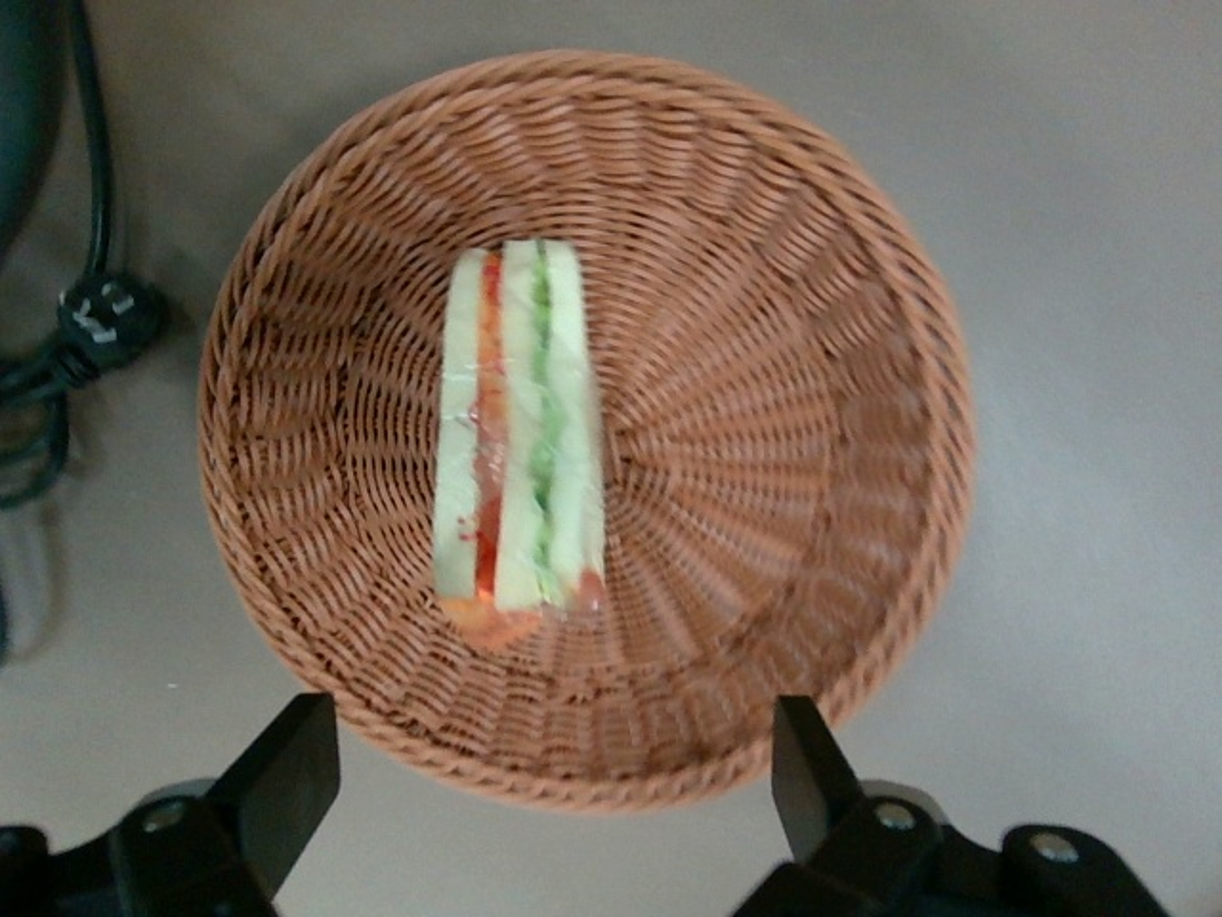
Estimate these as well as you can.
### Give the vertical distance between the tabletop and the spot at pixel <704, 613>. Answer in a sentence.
It's 0.016m up.

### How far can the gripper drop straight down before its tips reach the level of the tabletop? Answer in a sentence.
The drop is 0.178m.

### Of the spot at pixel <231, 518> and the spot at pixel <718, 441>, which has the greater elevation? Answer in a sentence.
It's the spot at pixel <231, 518>.

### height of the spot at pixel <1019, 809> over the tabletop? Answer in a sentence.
It's 0.000m up.

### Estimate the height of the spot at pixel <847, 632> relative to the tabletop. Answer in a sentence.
Its height is 0.046m.

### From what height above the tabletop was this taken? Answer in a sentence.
It's 0.324m up.

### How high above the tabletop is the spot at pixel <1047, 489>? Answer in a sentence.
Its height is 0.000m.

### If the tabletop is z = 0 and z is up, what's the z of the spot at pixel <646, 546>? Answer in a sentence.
It's 0.016m up.

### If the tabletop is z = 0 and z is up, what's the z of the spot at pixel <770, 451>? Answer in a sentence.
Its height is 0.016m.

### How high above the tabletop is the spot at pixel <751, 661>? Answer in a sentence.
It's 0.028m up.

